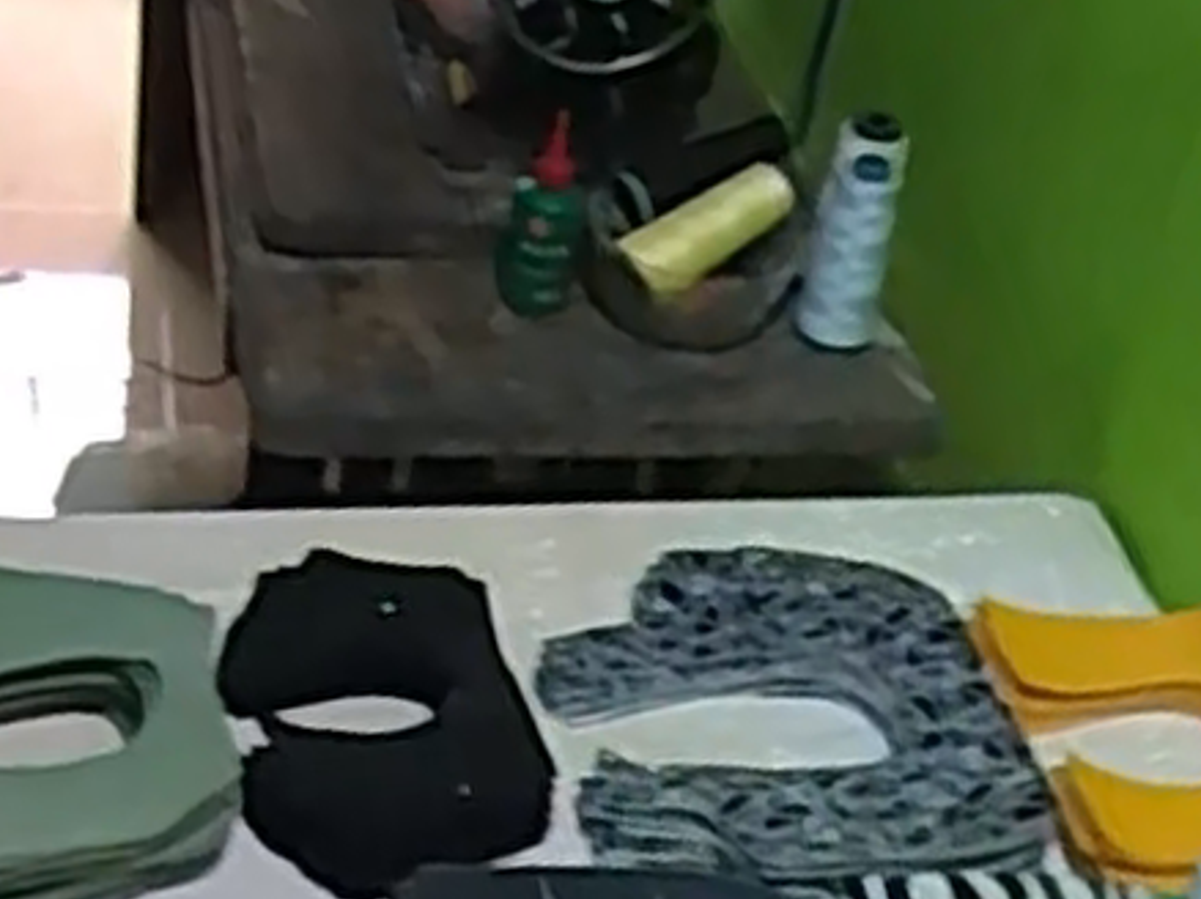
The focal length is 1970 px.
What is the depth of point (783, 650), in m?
0.830
